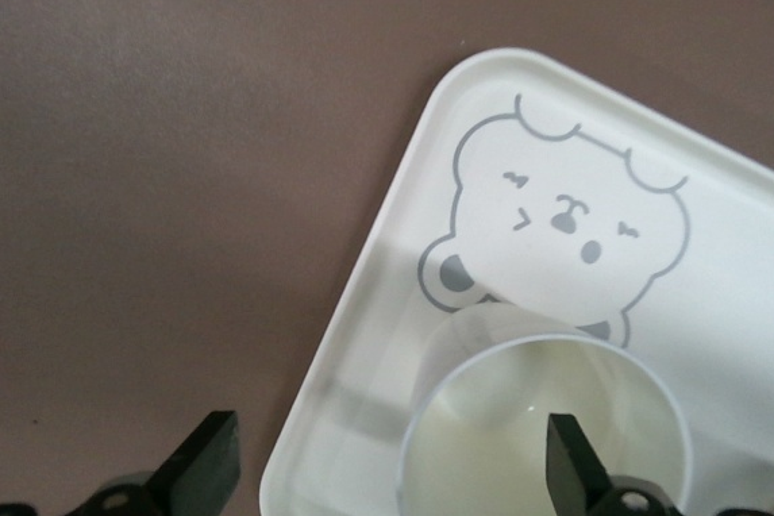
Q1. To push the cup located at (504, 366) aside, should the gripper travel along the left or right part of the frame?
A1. Right.

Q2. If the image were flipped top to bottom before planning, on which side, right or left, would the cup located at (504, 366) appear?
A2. Right.

